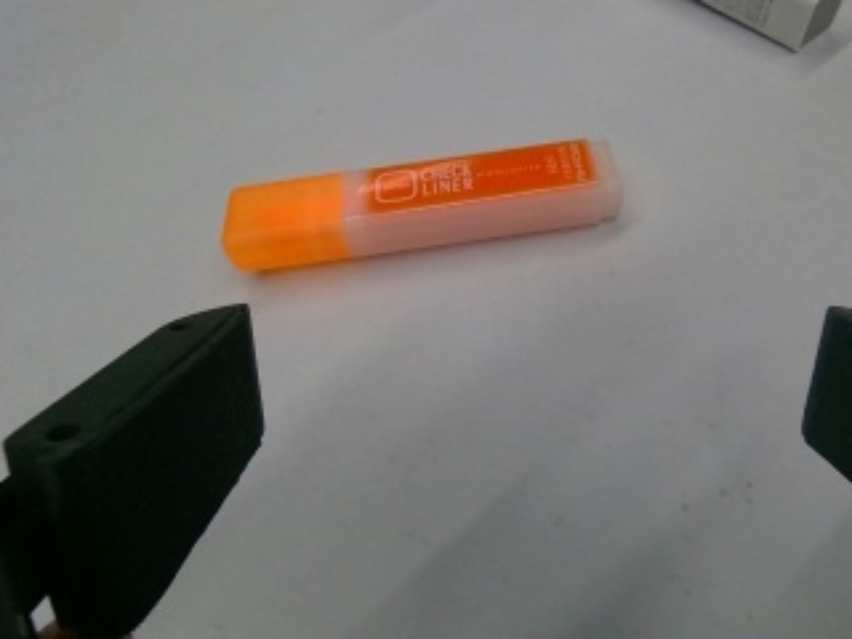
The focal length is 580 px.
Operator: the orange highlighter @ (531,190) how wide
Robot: 1.0 inches
